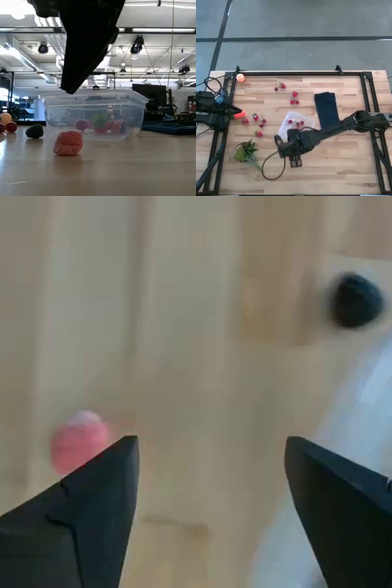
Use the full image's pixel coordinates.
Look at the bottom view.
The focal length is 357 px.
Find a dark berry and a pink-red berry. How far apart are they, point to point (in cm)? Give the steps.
Dark berry: pixel (354, 299), depth ≈ 18.0 cm
Pink-red berry: pixel (77, 441), depth ≈ 17.2 cm
Gap in the image plane ≈ 15.5 cm
Depth gap = 18.0 - 17.2 = 0.8 cm
Total distance = sqrt(gap in the image plane^2 + depth gap^2) = sqrt(15.5^2 + 0.8^2) = 15.5 cm
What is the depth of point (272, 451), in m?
0.178
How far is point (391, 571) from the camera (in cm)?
6.3
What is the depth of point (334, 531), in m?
0.081
